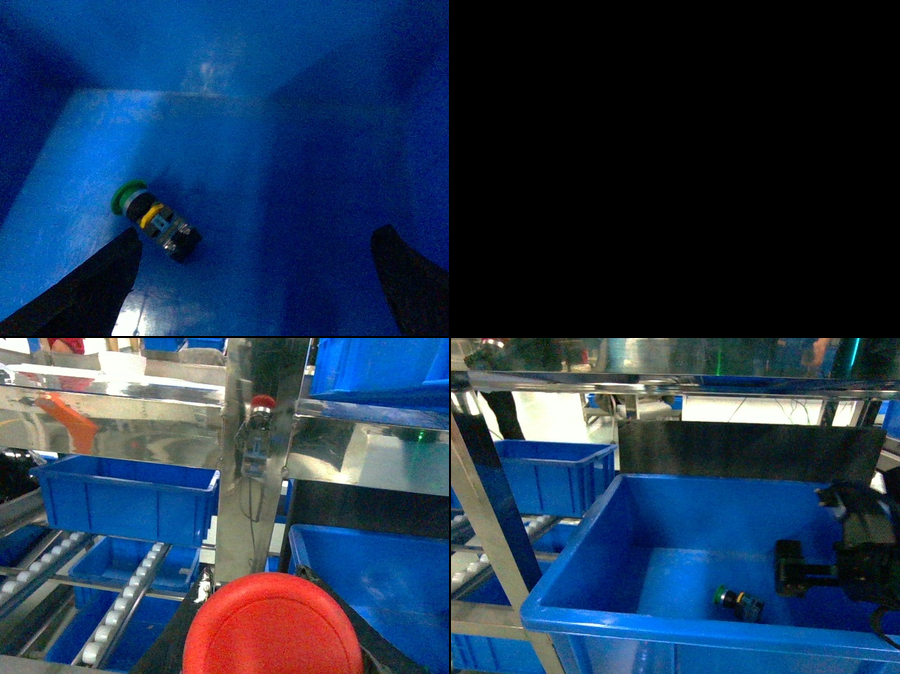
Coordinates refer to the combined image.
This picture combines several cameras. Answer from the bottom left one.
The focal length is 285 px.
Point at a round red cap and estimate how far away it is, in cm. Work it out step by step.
Location: (272, 625)
Edge pixels: (191, 623), (351, 623)
Span in pixels = 351 - 191 = 160 px
Actual span: about 3.5 cm
Distance from the camera = focal length * actual span / span in pixels = 285 * 3.5 / 160 = 6.2 cm
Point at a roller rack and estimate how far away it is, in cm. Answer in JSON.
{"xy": [126, 601], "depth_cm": 54.1}
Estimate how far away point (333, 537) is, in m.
0.492
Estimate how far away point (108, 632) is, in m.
0.468
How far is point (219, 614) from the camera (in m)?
0.064
